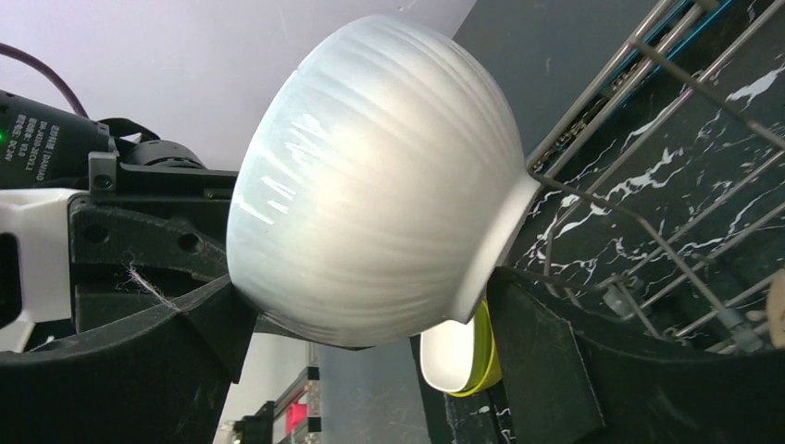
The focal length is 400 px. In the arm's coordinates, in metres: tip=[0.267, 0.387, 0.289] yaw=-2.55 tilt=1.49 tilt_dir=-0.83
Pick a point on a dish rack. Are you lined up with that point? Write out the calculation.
Dish rack: pixel (671, 284)
Spot straight below the gripper: (725, 351)
Error right in the picture ≈ -0.016 m
Error up in the picture ≈ 0.055 m
Picture right, in the arm's axes = (cos(yaw), sin(yaw)) = (cos(-2.55), sin(-2.55)) = (-0.830, -0.558)
Picture up, in the arm's axes = (-sin(yaw), cos(yaw)) = (0.558, -0.830)
Move = error right * picture right + error up * picture up = -0.016 * (-0.830, -0.558) + 0.055 * (0.558, -0.830) = (0.044, -0.037) m
Goal = tip + move = (0.267, 0.387) + (0.044, -0.037) = (0.311, 0.350) m
Length of the move = sqrt(0.044^2 + (-0.037)^2) = 0.057 m
Lined up (within 0.02 m)? 0.057 >= 0.02, so no
